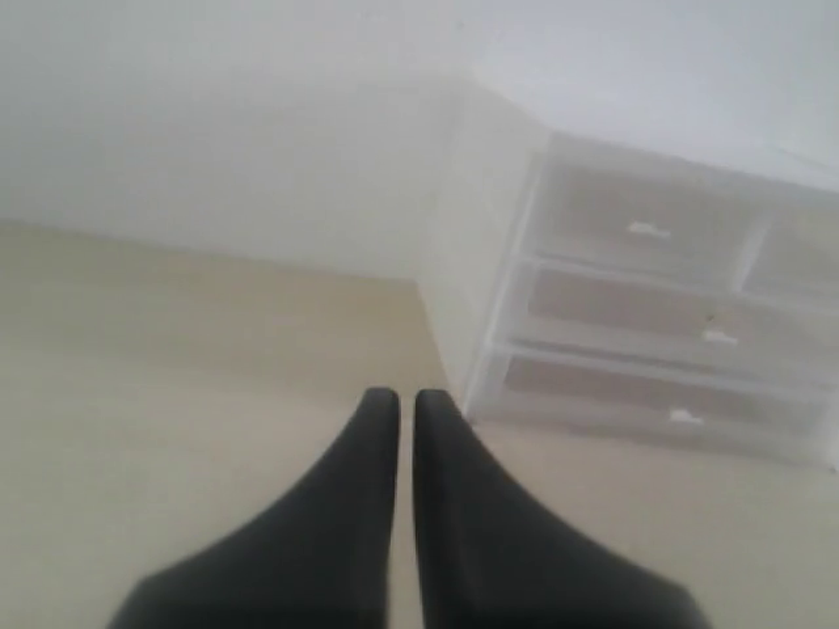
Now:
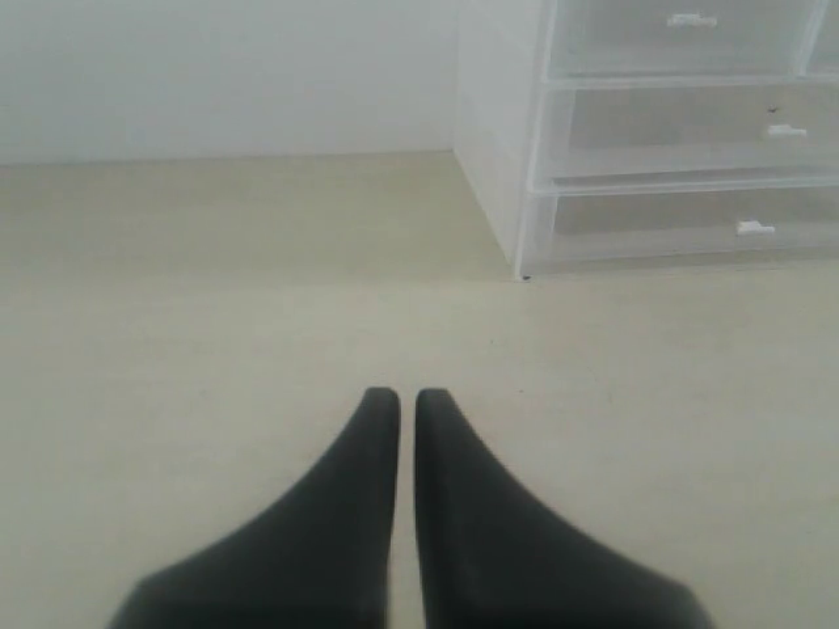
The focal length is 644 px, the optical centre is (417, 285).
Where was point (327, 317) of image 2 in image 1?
[271, 431]
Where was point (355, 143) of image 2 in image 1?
[331, 261]
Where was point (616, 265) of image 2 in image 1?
[555, 428]
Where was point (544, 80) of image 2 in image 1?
[516, 252]
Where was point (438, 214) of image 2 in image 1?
[397, 345]
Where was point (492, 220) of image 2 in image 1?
[446, 362]
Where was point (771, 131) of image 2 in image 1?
[707, 335]
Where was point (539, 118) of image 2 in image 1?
[506, 283]
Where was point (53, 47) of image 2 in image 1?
[65, 120]
